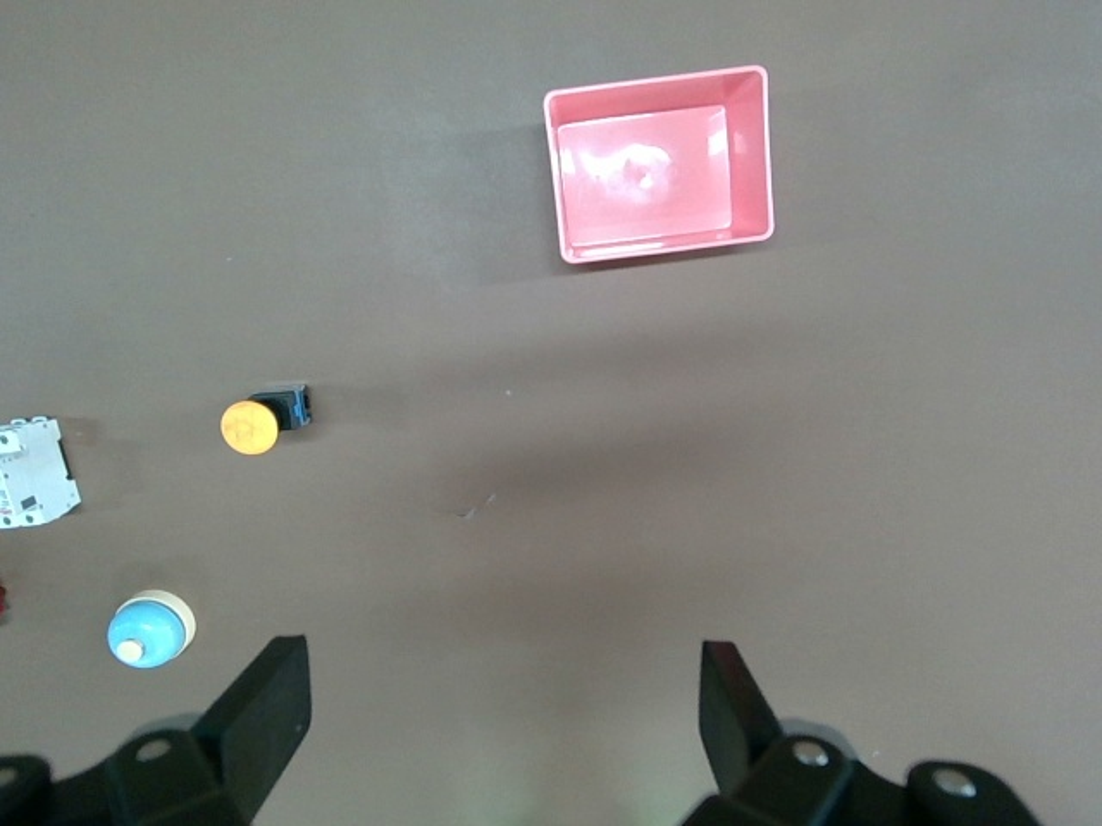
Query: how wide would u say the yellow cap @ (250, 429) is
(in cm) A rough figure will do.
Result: 4 cm.
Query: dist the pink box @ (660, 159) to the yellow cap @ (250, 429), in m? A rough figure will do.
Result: 0.36 m.
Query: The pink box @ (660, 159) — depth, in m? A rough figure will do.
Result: 0.50 m.
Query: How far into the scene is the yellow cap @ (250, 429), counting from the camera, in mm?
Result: 463 mm.
